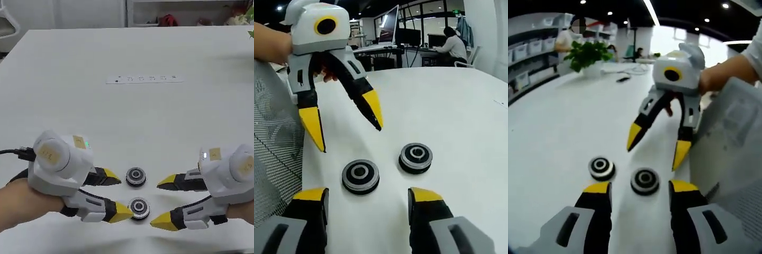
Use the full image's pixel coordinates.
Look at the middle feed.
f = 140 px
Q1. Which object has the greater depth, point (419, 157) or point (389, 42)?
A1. point (389, 42)

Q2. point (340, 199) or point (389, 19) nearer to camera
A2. point (340, 199)

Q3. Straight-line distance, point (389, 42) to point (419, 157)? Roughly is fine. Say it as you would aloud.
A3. six hundred fifty-four millimetres

